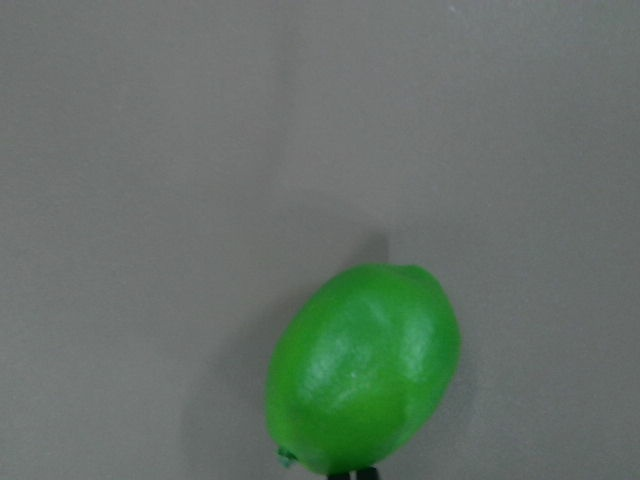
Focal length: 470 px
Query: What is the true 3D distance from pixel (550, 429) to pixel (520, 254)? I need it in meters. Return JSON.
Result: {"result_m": 0.085}
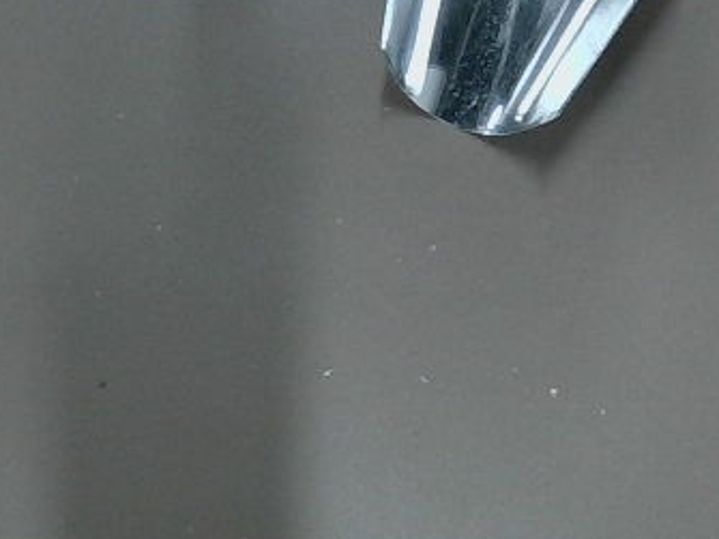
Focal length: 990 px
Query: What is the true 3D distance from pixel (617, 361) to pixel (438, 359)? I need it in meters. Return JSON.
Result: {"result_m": 0.065}
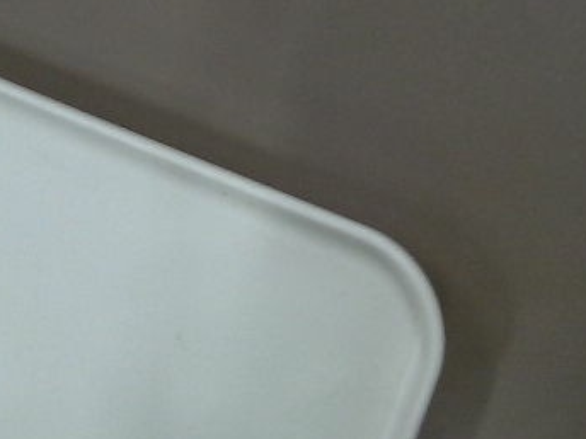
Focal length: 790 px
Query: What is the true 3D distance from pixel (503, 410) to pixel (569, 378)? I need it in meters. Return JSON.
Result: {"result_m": 0.023}
